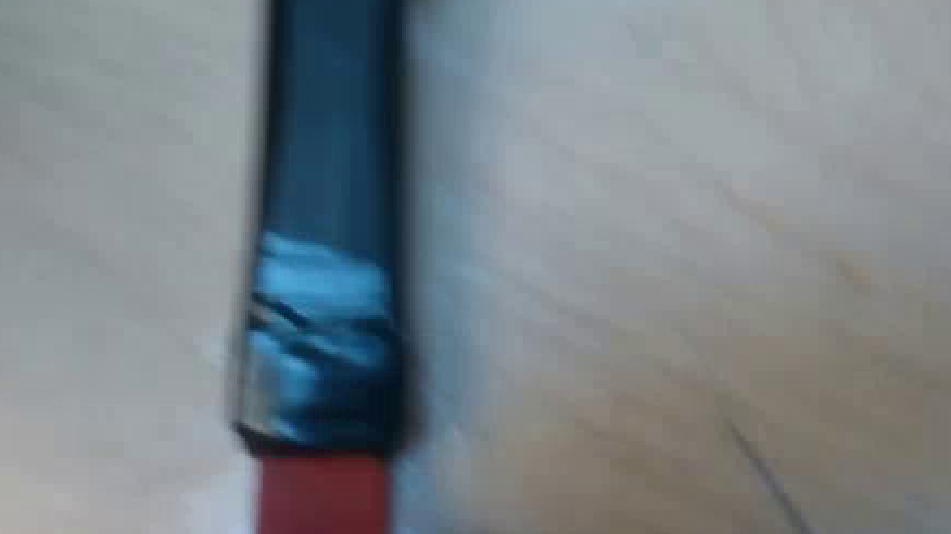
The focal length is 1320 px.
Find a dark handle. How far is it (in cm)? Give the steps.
Position in the image: (328, 194)
Endpoints: (261, 185), (400, 187)
Span in the image = sqrt((400 - 261)^2 + (187 - 185)^2) = 139 px
True span ≈ 1.9 cm
Distance from the camera = focal length * true span / span in the image = 1320 * 1.9 / 139 = 18.0 cm
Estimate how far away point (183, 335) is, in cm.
21.6
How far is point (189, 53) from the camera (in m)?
0.22
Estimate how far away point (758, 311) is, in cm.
20.9
